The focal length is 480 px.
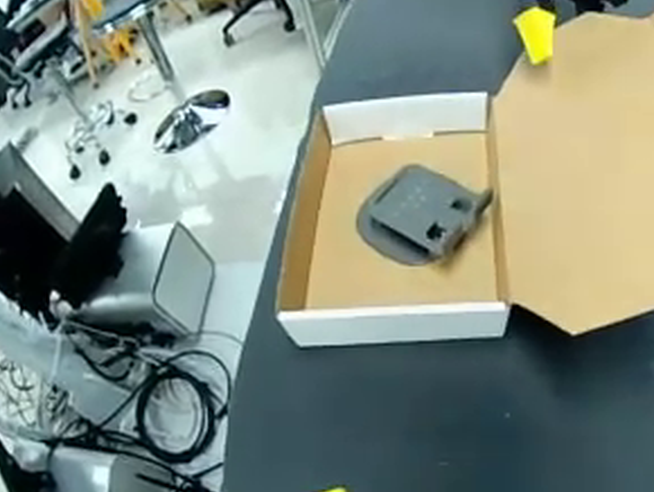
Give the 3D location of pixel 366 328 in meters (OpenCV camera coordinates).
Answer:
(0.024, 0.051, 0.293)

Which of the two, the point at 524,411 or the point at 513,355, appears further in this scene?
the point at 513,355

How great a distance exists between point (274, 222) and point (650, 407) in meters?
1.306

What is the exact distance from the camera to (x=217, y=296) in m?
1.232

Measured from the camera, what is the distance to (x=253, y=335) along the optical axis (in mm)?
349

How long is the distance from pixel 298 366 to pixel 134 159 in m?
1.973

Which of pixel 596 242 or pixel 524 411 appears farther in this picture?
pixel 524 411

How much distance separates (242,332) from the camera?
1146mm

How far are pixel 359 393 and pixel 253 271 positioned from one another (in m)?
0.971

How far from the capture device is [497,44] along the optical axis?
1.548 ft

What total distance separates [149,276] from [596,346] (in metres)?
0.997

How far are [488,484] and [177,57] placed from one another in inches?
108.76

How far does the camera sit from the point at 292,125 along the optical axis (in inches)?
68.39

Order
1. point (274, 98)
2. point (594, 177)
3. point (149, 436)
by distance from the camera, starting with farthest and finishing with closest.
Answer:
point (274, 98), point (149, 436), point (594, 177)

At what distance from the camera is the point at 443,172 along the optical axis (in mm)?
377

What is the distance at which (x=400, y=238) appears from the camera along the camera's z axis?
345mm

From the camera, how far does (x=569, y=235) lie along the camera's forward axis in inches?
9.70

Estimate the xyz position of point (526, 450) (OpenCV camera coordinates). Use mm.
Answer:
(112, 120, 240)

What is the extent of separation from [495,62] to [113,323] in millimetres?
1073

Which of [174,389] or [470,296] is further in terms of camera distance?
[174,389]

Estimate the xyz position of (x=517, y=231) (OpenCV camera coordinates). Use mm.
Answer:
(118, -10, 279)

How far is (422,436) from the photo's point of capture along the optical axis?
0.267m

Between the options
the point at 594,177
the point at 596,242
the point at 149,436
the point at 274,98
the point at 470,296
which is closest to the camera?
the point at 596,242
